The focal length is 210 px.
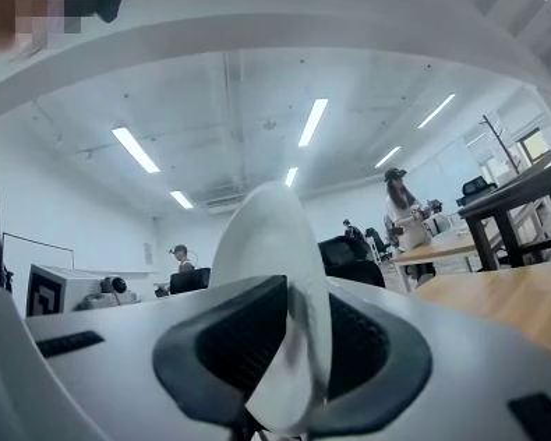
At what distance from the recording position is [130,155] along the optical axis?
138.23 inches

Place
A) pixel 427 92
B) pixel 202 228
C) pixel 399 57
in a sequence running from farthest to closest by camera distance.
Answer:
pixel 202 228 > pixel 427 92 > pixel 399 57

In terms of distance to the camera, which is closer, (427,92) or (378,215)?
(427,92)

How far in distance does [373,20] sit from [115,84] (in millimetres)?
3067

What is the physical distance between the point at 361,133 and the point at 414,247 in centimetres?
421.0

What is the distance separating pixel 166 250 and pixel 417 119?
27.314 feet

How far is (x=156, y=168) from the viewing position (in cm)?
321.5

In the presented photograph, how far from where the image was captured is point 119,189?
14.563ft

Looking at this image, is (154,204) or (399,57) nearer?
(399,57)

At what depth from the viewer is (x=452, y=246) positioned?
1218 millimetres

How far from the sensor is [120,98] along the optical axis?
2.288 meters

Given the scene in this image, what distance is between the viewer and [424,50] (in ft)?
3.634

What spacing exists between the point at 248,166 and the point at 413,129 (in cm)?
505.3

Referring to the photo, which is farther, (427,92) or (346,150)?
(346,150)

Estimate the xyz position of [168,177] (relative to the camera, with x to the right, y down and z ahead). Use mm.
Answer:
(-2532, -913, 4624)

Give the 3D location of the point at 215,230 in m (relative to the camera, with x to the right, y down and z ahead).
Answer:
(-1.792, 0.339, 6.323)

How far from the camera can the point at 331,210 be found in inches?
258.43

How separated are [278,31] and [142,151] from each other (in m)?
2.629

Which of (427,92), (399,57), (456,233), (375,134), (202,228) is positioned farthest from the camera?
(202,228)

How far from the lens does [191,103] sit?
9.192 ft

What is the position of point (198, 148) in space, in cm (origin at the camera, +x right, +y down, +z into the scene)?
(-157.7, -139.8, 396.9)

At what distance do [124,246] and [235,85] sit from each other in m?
4.470

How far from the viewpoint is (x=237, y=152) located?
4.464 meters
